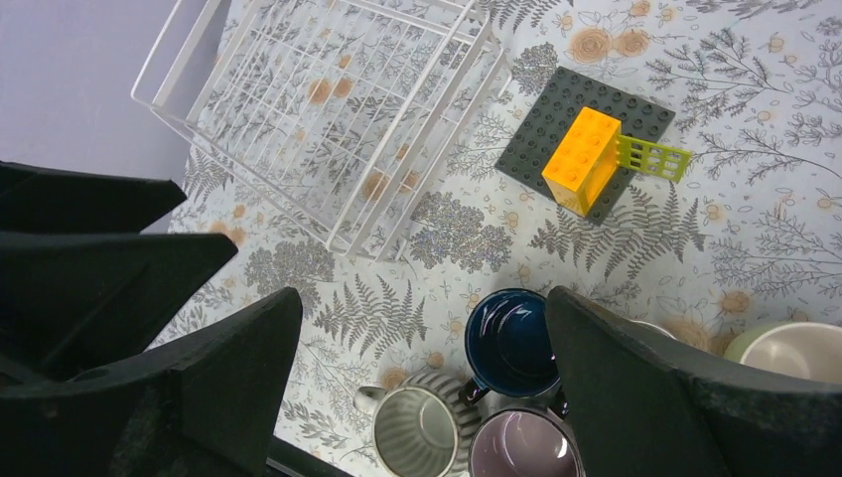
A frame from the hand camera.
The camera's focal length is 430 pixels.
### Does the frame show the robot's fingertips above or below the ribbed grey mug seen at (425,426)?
above

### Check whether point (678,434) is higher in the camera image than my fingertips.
no

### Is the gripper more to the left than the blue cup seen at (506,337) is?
yes

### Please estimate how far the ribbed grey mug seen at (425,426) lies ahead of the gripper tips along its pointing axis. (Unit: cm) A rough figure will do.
6

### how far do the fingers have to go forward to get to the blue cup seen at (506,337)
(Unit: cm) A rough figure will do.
12

